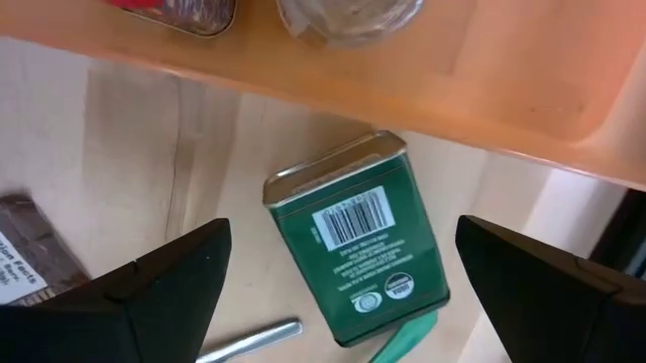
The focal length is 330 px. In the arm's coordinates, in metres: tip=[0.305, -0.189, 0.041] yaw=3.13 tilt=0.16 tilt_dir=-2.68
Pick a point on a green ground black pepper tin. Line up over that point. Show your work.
Green ground black pepper tin: at (341, 201)
Spot straight below the gripper: (341, 212)
Error right in the picture ≈ 0.000 m
Error up in the picture ≈ 0.005 m
Picture right, in the arm's axes = (cos(yaw), sin(yaw)) = (cos(3.13), sin(3.13)) = (-1.000, 0.012)
Picture up, in the arm's axes = (-sin(yaw), cos(yaw)) = (-0.012, -1.000)
Move = error right × picture right + error up × picture up = 0.000 × (-1.000, 0.012) + 0.005 × (-0.012, -1.000) = (0.000, -0.005) m
New position = tip + move = (0.305, -0.189) + (0.000, -0.005) = (0.305, -0.194) m
Length of the move = √(0.000² + (-0.005)²) = 0.005 m
Lined up to begin with (within 0.02 m)? 0.005 < 0.02, so yes
